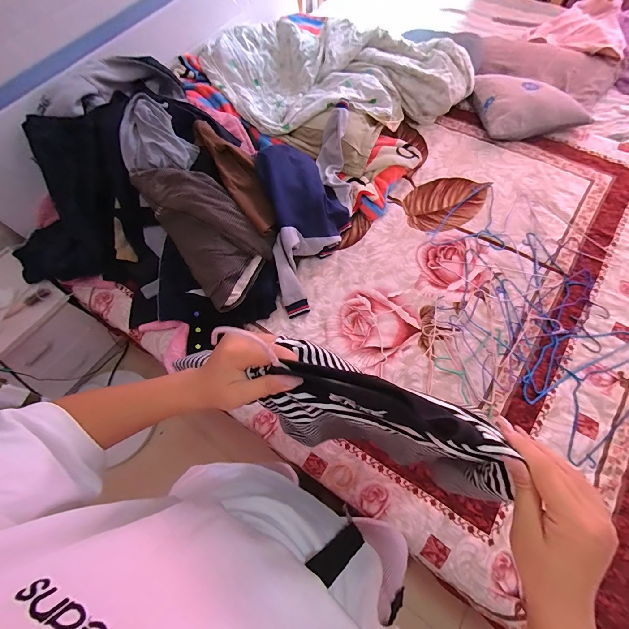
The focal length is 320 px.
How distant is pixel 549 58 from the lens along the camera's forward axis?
5.077 feet

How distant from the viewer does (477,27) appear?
1.80 m

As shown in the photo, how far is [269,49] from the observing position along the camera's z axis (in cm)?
142.5

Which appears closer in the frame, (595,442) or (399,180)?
(595,442)

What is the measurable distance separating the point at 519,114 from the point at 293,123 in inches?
37.36

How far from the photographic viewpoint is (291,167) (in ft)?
3.61

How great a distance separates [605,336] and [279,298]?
3.452 ft

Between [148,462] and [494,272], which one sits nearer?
[494,272]

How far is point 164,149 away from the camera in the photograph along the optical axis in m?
1.00

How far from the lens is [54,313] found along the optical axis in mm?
1224

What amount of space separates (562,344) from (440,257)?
1.530 feet

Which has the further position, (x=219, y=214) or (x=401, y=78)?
(x=401, y=78)

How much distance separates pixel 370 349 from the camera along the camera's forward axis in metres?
1.02

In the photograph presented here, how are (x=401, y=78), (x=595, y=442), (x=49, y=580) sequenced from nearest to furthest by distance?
(x=49, y=580), (x=595, y=442), (x=401, y=78)

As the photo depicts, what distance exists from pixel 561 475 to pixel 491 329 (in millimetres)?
868

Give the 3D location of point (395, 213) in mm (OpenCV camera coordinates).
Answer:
(314, -391, 1242)

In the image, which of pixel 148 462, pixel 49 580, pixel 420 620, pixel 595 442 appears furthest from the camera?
pixel 148 462

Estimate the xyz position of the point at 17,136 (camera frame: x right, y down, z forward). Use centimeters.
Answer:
(-101.4, -60.6, 109.1)

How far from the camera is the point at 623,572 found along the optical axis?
78.7 centimetres

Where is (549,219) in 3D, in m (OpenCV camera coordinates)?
(0.887, -0.360, 1.207)

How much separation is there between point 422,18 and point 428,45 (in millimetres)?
722

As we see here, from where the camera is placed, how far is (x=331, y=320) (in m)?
1.07

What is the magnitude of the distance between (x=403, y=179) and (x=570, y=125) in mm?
782
